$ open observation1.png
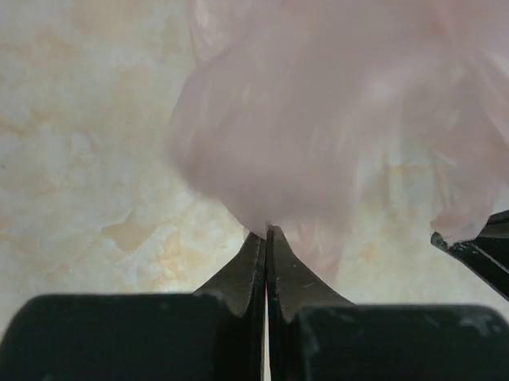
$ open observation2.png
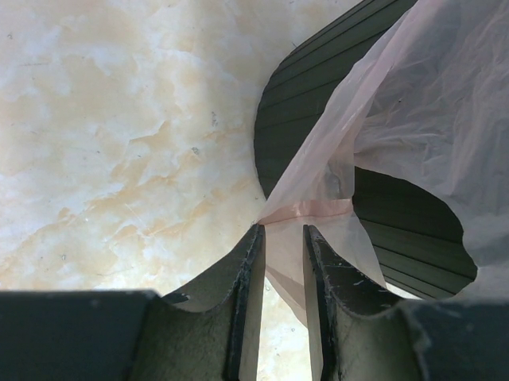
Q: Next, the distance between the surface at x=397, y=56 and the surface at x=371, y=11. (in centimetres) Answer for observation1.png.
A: 4.7 cm
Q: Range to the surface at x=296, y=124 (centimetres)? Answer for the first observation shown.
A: 32.0 cm
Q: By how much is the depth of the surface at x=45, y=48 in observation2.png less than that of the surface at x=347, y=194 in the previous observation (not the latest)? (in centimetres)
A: 14.7 cm
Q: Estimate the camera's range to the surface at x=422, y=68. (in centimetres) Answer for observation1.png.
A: 32.4 cm
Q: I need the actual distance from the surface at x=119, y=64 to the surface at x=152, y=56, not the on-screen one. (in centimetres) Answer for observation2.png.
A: 2.1 cm
